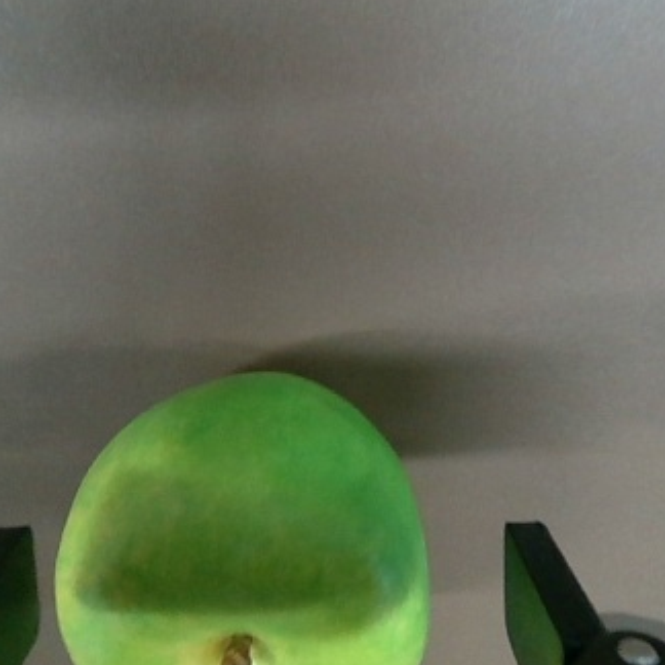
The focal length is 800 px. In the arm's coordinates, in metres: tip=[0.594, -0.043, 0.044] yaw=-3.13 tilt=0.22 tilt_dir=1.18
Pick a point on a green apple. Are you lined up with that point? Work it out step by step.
Green apple: pixel (243, 573)
Spot straight below the gripper: (270, 538)
Offset right in the image ≈ -0.003 m
Offset up in the image ≈ 0.004 m
Image right, in the arm's axes = (cos(yaw), sin(yaw)) = (cos(-3.13), sin(-3.13)) = (-1.000, -0.012)
Image up, in the arm's axes = (-sin(yaw), cos(yaw)) = (0.012, -1.000)
Move = offset right · image right + offset up · image up = -0.003 · (-1.000, -0.012) + 0.004 · (0.012, -1.000) = (0.003, -0.004) m
Target = tip + move = (0.594, -0.043) + (0.003, -0.004) = (0.597, -0.047) m
Distance to move = √(0.003² + (-0.004)²) = 0.005 m
Lined up (within 0.02 m)? 0.005 < 0.02, so yes
